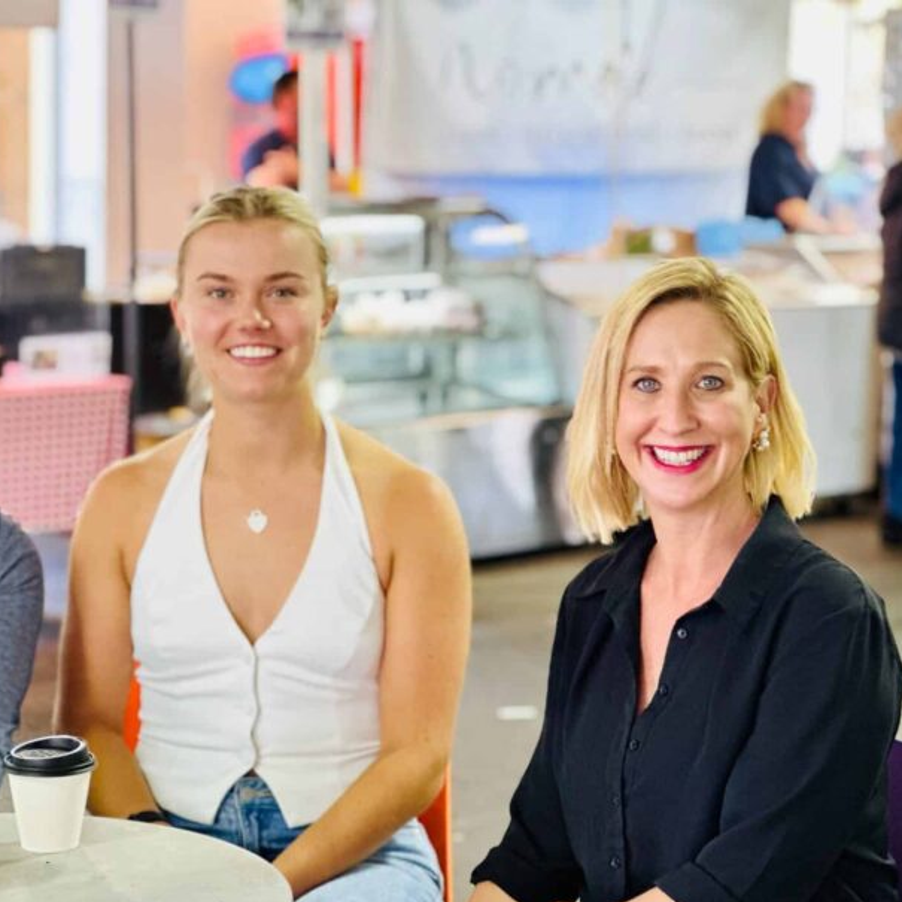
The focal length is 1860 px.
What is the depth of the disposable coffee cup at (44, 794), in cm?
208.8
